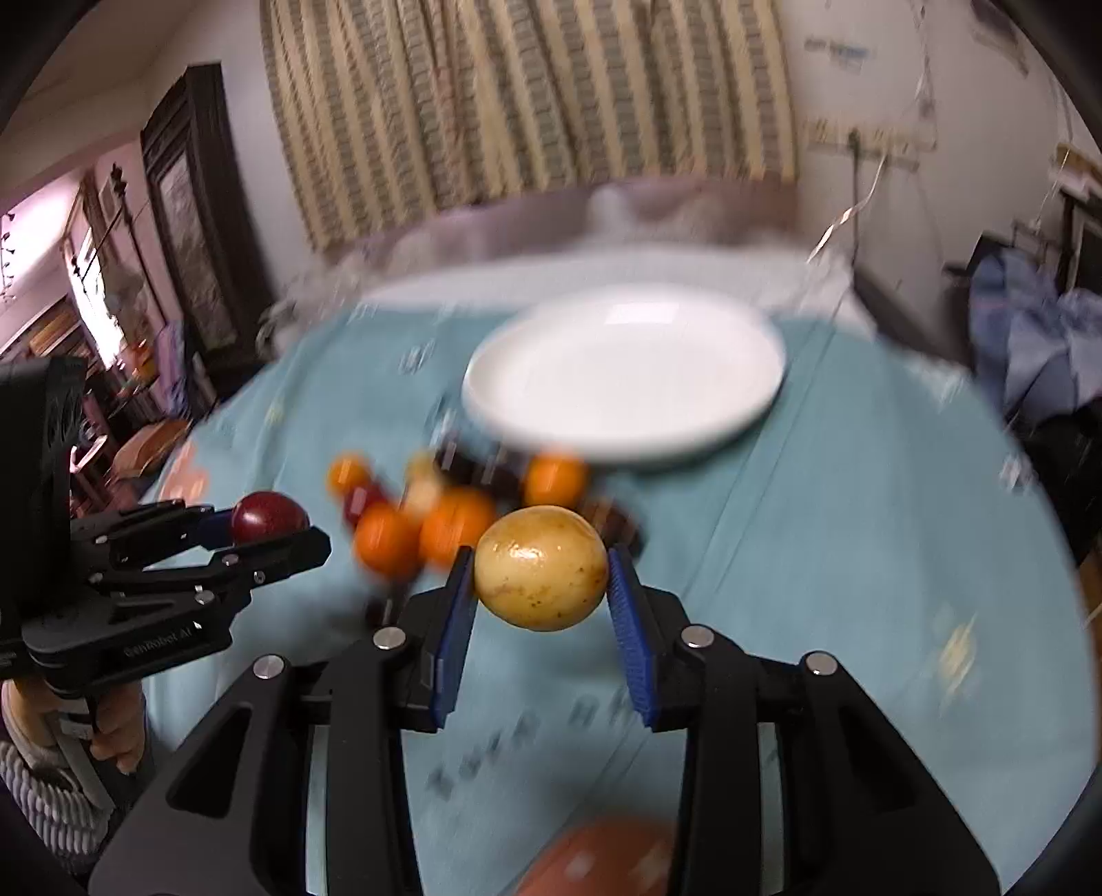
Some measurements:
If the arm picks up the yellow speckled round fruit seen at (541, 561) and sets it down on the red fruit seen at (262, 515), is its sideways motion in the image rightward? No
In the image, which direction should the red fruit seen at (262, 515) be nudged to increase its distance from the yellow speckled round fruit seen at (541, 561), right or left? Left
